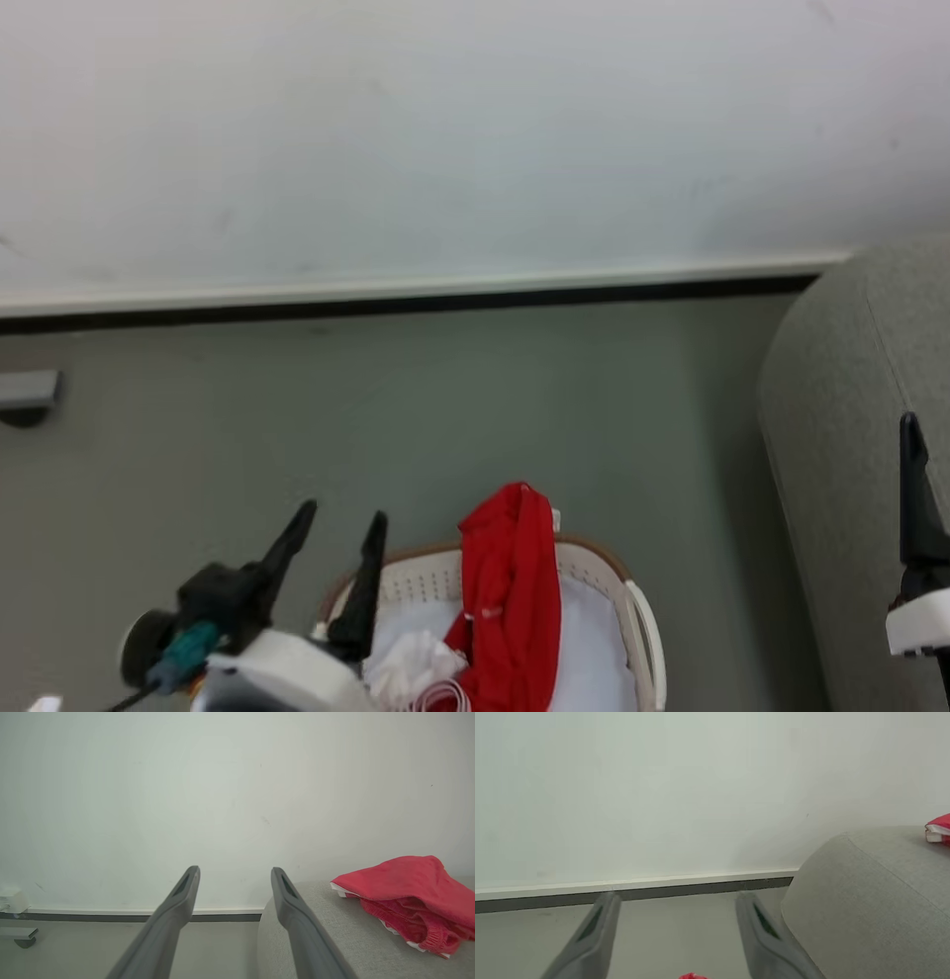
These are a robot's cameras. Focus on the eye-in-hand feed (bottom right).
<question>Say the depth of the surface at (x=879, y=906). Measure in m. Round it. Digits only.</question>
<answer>0.48</answer>
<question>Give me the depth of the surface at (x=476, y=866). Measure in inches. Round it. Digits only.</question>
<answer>21</answer>
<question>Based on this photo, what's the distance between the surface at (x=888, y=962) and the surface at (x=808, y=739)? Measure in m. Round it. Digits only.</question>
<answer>0.49</answer>
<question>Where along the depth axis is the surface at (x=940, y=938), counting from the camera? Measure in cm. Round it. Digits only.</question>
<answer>41</answer>
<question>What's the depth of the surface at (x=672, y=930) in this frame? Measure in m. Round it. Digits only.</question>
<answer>0.70</answer>
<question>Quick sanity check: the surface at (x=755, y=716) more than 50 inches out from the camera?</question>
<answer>nope</answer>
